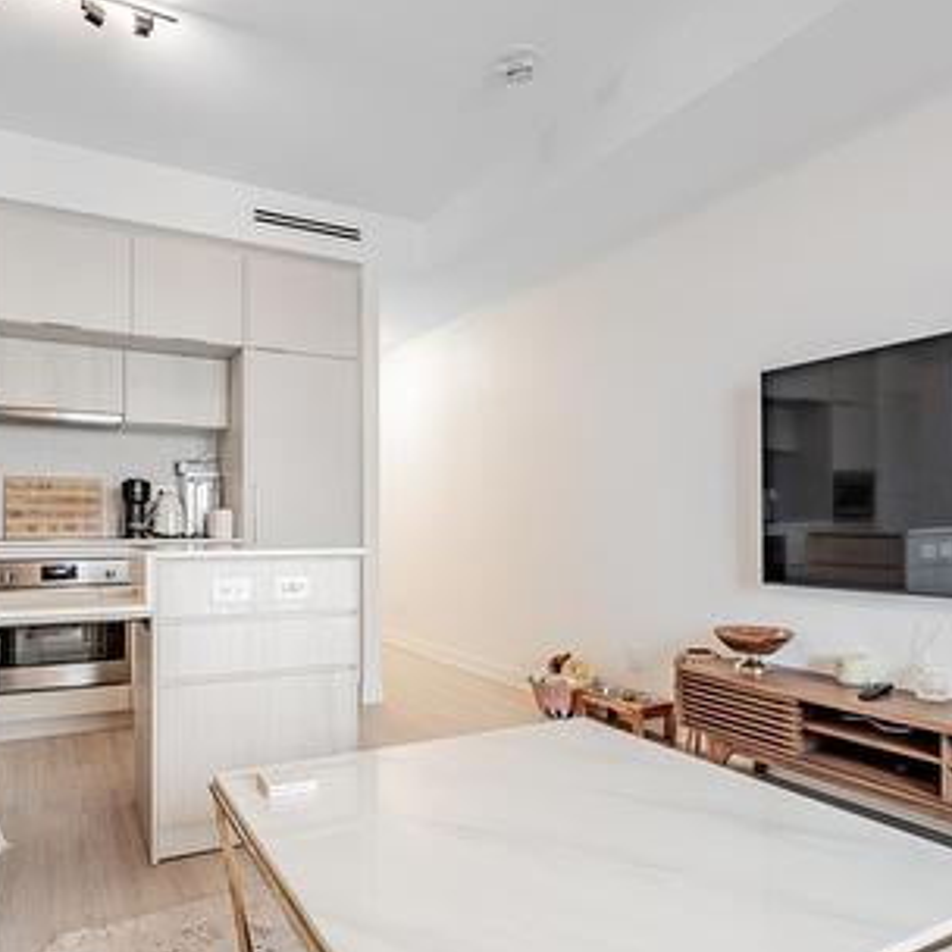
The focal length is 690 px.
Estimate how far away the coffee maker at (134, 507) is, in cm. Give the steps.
Edges: (134, 477), (138, 538)
Physical size ≈ 35.1 cm
Apparent size = √((138 − 134)² + (538 − 477)²) = 61 px
Distance = focal length × physical size / apparent size = 690 × 35.1 / 61 = 397.0 cm
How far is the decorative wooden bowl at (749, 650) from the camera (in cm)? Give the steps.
Edges: (713, 631), (794, 635)
Physical size ≈ 32.3 cm
Apparent size = √((794 − 713)² + (635 − 631)²) = 81 px
Distance = focal length × physical size / apparent size = 690 × 32.3 / 81 = 275.1 cm
